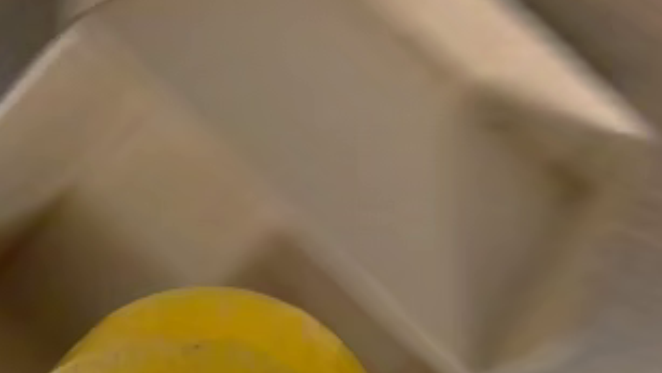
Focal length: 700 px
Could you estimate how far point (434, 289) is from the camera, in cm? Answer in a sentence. The distance between the lens and point (434, 289) is 25.6 cm.
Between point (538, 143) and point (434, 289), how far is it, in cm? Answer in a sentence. Point (434, 289) and point (538, 143) sit about 12.1 cm from each other.
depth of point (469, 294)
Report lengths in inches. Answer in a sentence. Relative to the camera, point (469, 294) sits at a depth of 10.3 in.
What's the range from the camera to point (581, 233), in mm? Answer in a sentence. Looking through the camera, point (581, 233) is about 320 mm away.
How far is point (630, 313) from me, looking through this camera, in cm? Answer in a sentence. The z-distance from the camera to point (630, 313) is 33.5 cm.
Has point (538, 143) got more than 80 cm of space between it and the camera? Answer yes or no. no
